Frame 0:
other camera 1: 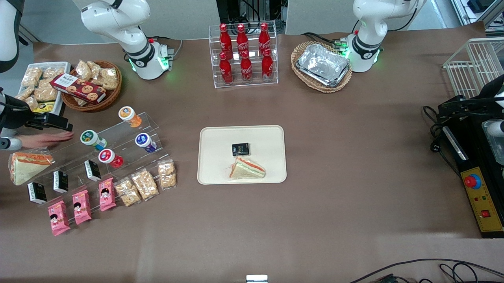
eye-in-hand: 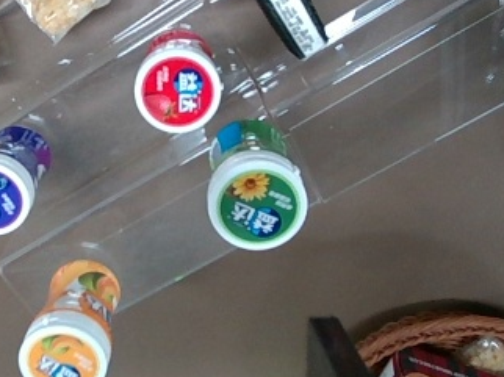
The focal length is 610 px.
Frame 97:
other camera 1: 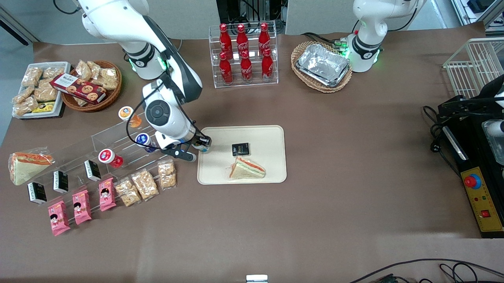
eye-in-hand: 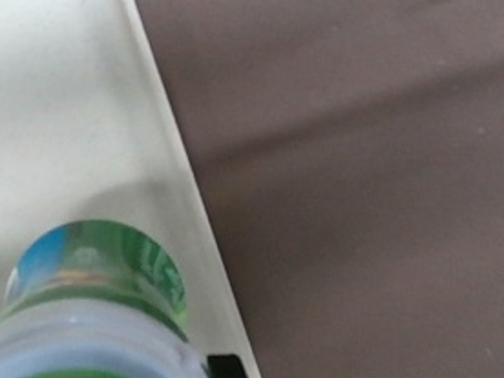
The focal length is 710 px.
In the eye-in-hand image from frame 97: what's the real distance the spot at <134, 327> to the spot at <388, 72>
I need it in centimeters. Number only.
15.3
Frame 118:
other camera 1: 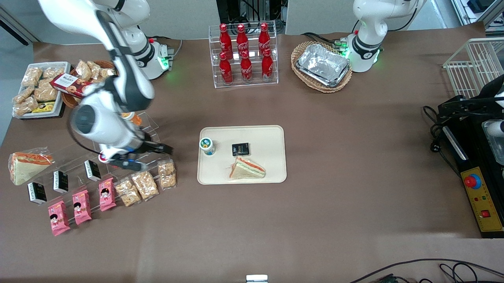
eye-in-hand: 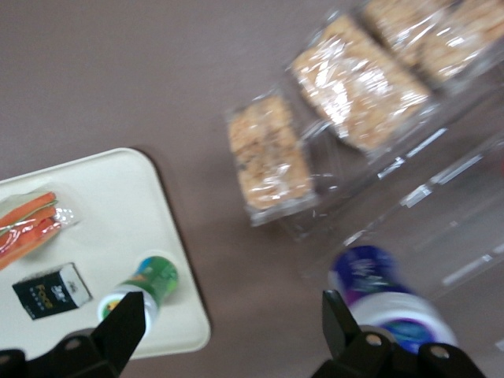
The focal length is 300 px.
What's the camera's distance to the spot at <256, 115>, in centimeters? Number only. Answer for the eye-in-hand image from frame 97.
24.9
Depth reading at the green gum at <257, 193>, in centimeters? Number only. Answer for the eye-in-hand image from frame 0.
33.3
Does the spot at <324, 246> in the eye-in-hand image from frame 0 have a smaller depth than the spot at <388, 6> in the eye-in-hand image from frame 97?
no
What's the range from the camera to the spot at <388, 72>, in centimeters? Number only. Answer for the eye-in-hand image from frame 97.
24.9
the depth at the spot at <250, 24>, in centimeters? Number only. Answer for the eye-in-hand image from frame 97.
23.7
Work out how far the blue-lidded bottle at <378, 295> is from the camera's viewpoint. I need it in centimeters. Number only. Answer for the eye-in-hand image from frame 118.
17.3
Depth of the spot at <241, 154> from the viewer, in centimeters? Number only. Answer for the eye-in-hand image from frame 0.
33.8
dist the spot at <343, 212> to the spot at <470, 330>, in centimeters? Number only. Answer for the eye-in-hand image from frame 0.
15.5
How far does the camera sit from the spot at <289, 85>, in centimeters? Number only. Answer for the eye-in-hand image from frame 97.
24.6
